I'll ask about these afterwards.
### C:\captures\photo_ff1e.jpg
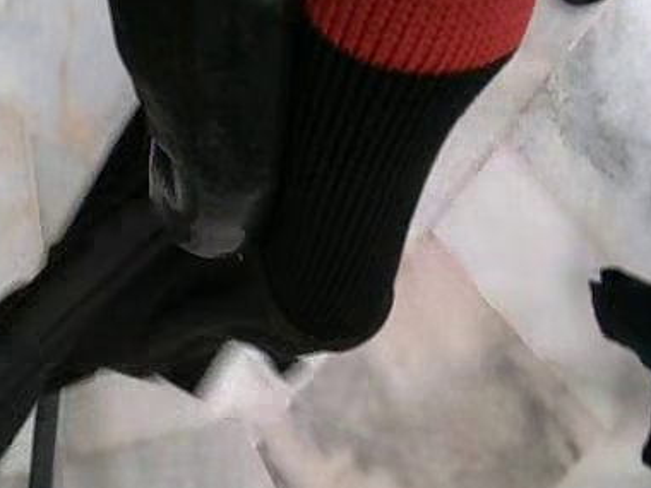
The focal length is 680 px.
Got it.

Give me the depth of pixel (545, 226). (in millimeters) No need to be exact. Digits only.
689
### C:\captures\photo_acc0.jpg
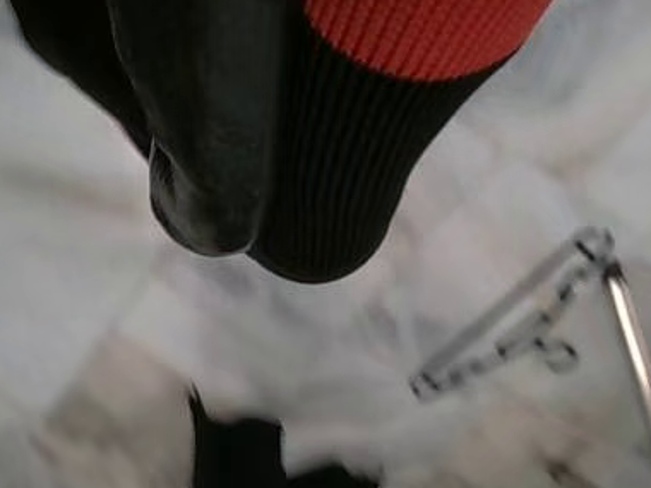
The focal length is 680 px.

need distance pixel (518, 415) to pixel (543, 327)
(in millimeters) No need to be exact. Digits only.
187
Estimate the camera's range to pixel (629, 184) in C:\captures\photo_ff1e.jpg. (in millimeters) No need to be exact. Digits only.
694
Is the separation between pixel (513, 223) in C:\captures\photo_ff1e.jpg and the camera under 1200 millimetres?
yes
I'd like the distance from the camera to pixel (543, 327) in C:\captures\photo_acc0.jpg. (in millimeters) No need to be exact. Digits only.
1010
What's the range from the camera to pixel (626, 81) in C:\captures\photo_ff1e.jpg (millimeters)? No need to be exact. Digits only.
678
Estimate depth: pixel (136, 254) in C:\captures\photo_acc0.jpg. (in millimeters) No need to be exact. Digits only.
870
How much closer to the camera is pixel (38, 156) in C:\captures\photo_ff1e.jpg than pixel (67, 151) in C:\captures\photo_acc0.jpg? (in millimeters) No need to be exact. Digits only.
187
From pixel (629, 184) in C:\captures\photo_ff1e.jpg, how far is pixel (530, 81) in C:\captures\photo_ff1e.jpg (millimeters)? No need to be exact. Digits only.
141
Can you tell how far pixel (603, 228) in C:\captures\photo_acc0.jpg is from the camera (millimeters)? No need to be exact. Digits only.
932
